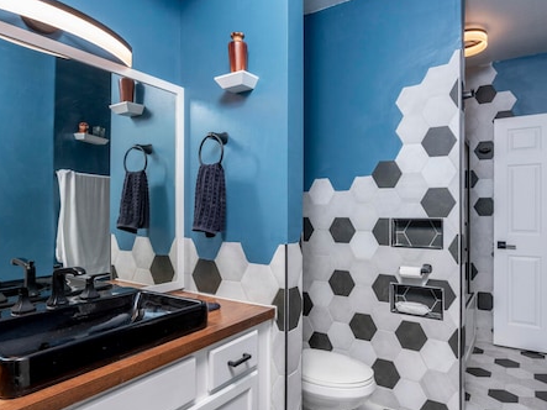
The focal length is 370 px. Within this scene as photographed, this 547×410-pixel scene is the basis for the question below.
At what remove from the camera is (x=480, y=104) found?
335cm

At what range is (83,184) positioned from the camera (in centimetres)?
151

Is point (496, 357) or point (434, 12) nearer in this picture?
point (434, 12)

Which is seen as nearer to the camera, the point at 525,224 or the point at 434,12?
the point at 434,12

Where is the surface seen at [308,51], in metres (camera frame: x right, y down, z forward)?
(0.24, -1.04, 2.53)

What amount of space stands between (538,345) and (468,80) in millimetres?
2442

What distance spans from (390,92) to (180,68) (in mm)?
1200

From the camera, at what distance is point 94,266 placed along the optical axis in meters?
1.55

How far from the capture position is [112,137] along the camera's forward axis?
1.63 m

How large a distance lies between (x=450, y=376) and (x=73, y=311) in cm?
187

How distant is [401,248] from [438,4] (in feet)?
4.54

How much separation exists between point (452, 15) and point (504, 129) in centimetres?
162

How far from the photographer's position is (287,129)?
153cm

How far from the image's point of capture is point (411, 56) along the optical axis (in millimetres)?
2130

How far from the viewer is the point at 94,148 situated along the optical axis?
1560mm

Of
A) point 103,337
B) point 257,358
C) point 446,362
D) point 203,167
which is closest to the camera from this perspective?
point 103,337

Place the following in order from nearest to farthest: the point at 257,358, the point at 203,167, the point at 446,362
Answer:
the point at 257,358, the point at 203,167, the point at 446,362

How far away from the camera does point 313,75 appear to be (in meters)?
2.50

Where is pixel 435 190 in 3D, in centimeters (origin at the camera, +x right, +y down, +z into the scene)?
(91, -8, 203)

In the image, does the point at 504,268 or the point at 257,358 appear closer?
the point at 257,358

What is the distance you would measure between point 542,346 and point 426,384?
1.70 metres

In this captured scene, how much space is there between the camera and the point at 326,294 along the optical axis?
241 cm

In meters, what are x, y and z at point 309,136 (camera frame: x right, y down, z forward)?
(0.25, -0.46, 2.50)
